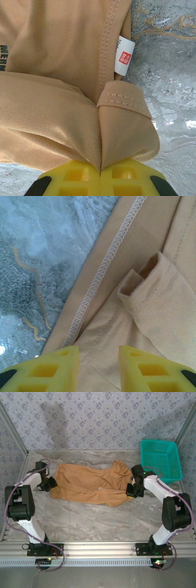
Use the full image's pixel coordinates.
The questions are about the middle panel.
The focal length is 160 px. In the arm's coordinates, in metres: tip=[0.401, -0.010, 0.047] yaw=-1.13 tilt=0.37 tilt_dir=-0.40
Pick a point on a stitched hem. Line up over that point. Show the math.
Stitched hem: at (102, 277)
Where the gripper would land: (87, 332)
Offset right in the picture ≈ 0.012 m
Offset up in the picture ≈ 0.041 m
Picture right, in the arm's axes = (cos(yaw), sin(yaw)) = (cos(-1.13), sin(-1.13)) = (0.427, -0.904)
Picture up, in the arm's axes = (-sin(yaw), cos(yaw)) = (0.904, 0.427)
Move = offset right × picture right + offset up × picture up = 0.012 × (0.427, -0.904) + 0.041 × (0.904, 0.427) = (0.042, 0.007) m
Target = tip + move = (0.401, -0.010) + (0.042, 0.007) = (0.443, -0.003) m
Distance to move = √(0.042² + 0.007²) = 0.043 m
Lined up already (within 0.02 m)? 0.043 ≥ 0.02, so no
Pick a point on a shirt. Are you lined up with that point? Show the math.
Shirt: at (168, 298)
Where the gripper would land: (87, 332)
Offset right in the picture ≈ 0.053 m
Offset up in the picture ≈ 0.027 m
Picture right, in the arm's axes = (cos(yaw), sin(yaw)) = (cos(-1.13), sin(-1.13)) = (0.427, -0.904)
Picture up, in the arm's axes = (-sin(yaw), cos(yaw)) = (0.904, 0.427)
Move = offset right × picture right + offset up × picture up = 0.053 × (0.427, -0.904) + 0.027 × (0.904, 0.427) = (0.047, -0.036) m
Target = tip + move = (0.401, -0.010) + (0.047, -0.036) = (0.448, -0.046) m
Distance to move = √(0.047² + (-0.036)²) = 0.059 m
Lined up (within 0.02 m)? 0.059 ≥ 0.02, so no
